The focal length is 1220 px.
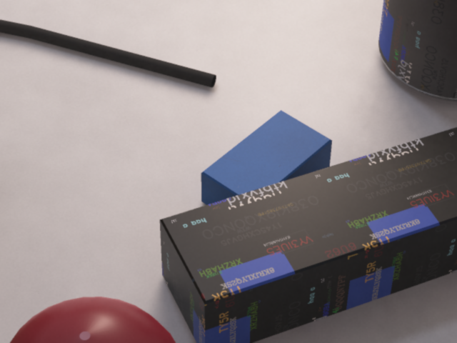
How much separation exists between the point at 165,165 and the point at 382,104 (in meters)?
0.107

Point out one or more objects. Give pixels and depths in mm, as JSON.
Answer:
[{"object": "block", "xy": [266, 158], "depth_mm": 514}]

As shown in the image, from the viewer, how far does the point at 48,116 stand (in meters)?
0.559

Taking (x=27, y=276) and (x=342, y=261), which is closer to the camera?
(x=342, y=261)

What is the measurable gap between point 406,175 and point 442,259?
0.036 meters

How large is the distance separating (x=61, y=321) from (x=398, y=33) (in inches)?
9.33

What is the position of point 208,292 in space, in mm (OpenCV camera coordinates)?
(-7, 44, 442)

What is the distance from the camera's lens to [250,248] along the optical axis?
0.457m

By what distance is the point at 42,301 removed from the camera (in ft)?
1.586

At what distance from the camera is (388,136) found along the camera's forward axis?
1.807ft

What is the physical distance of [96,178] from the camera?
53.1 centimetres

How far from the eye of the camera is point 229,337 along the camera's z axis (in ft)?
1.510

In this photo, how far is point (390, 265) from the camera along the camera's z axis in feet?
1.549

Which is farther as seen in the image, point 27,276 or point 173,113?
point 173,113

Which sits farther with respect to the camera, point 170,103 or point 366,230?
point 170,103

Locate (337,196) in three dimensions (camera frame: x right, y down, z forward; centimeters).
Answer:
(4.3, 1.0, 47.6)

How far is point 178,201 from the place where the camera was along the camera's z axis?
52.2cm

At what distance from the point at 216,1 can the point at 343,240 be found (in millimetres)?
201
